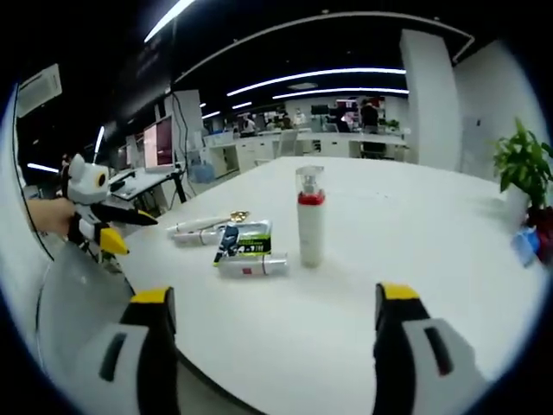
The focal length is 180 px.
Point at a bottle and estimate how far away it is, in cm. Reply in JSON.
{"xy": [312, 196], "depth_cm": 25.1}
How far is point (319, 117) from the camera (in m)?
4.897
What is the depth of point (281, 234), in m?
0.402
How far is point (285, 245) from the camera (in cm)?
36.6
